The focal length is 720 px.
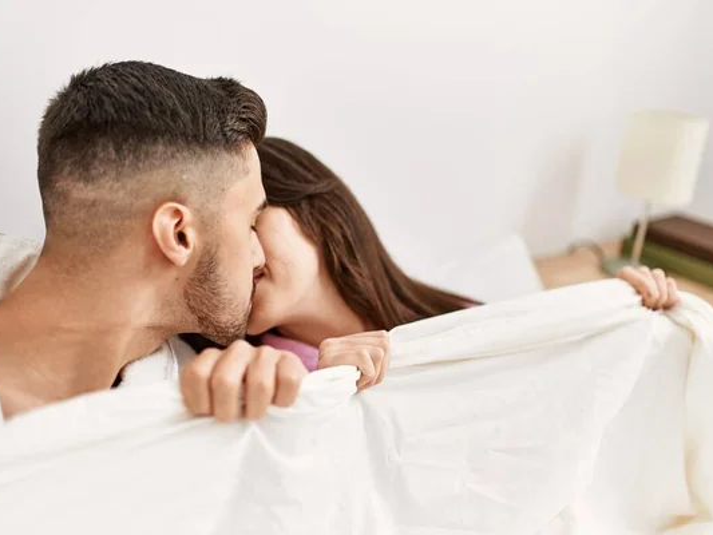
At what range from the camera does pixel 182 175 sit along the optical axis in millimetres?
739

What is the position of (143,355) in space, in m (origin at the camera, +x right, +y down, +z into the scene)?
(-0.26, 0.11, 0.89)

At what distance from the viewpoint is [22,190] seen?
1.06 metres

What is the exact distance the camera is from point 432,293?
4.19 ft

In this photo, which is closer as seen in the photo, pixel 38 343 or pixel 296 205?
pixel 38 343

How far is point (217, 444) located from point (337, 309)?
50 cm

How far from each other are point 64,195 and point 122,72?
0.45 ft

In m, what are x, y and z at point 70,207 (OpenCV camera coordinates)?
(-0.29, -0.06, 0.73)

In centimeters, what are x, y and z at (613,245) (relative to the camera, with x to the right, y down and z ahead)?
(72, -6, 201)

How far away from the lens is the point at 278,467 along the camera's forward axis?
0.71 meters

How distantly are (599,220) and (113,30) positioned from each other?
4.62ft

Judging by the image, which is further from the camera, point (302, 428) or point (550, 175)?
point (550, 175)

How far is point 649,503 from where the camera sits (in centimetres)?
100

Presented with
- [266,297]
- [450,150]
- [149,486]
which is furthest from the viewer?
[450,150]

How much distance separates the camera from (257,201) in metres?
0.85

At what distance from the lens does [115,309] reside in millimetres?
759

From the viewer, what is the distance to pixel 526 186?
1.73 m

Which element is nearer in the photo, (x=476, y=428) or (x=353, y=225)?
(x=476, y=428)

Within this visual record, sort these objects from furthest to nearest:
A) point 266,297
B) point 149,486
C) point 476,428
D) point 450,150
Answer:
1. point 450,150
2. point 266,297
3. point 476,428
4. point 149,486

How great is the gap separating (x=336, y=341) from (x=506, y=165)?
98cm

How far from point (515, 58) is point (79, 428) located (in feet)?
4.06

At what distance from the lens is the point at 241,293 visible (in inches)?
33.0

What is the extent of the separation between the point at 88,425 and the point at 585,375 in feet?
1.99
